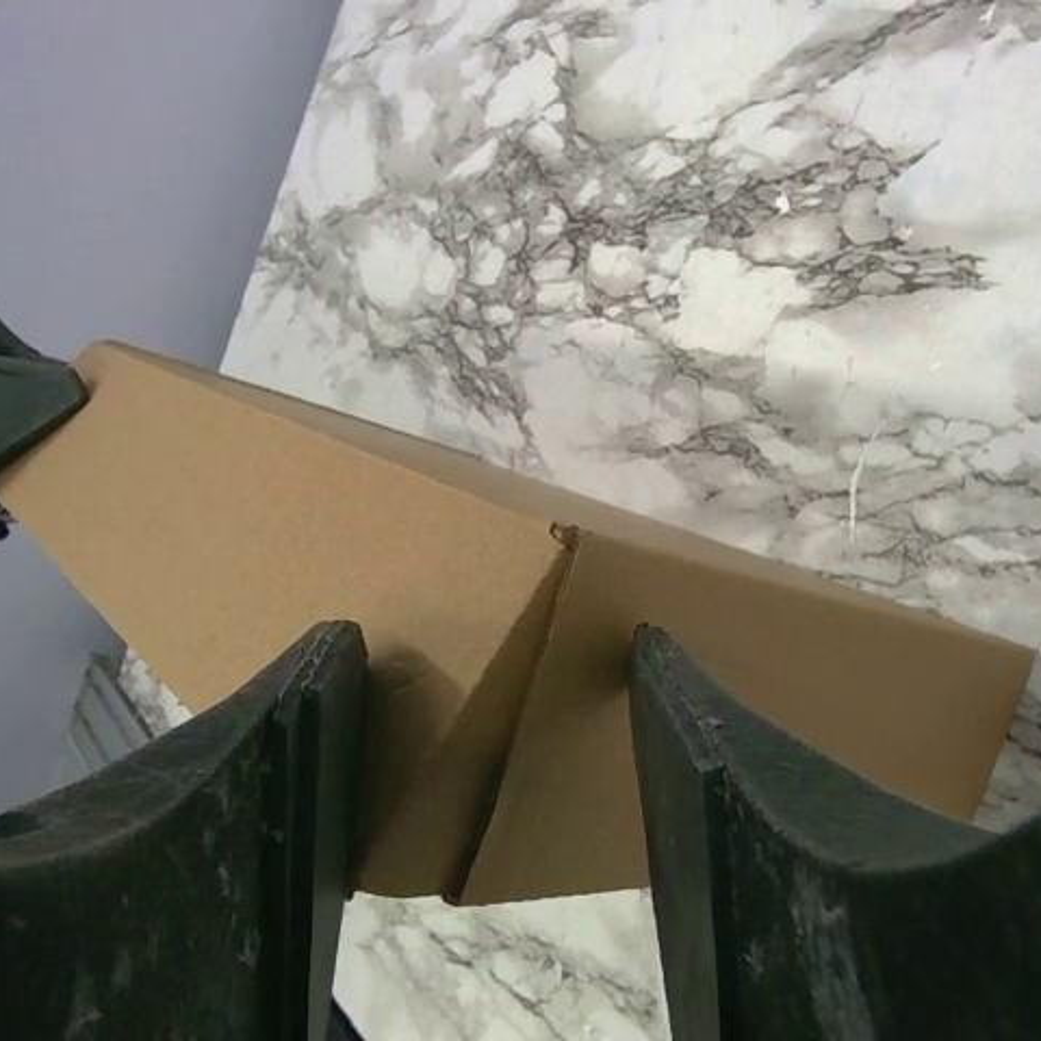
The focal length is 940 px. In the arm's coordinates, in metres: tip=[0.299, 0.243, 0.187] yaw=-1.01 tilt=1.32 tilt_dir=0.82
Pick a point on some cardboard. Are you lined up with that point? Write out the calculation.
Cardboard: at (241, 515)
Spot straight below the gripper: (499, 645)
Error right in the picture ≈ -0.067 m
Error up in the picture ≈ 0.038 m
Picture right, in the arm's axes = (cos(yaw), sin(yaw)) = (cos(-1.01), sin(-1.01)) = (0.532, -0.847)
Picture up, in the arm's axes = (-sin(yaw), cos(yaw)) = (0.847, 0.532)
Move = error right × picture right + error up × picture up = -0.067 × (0.532, -0.847) + 0.038 × (0.847, 0.532) = (-0.003, 0.077) m
Target = tip + move = (0.299, 0.243) + (-0.003, 0.077) = (0.296, 0.320) m
Length of the move = √((-0.003)² + 0.077²) = 0.077 m
Lined up (within 0.02 m)? 0.077 ≥ 0.02, so no
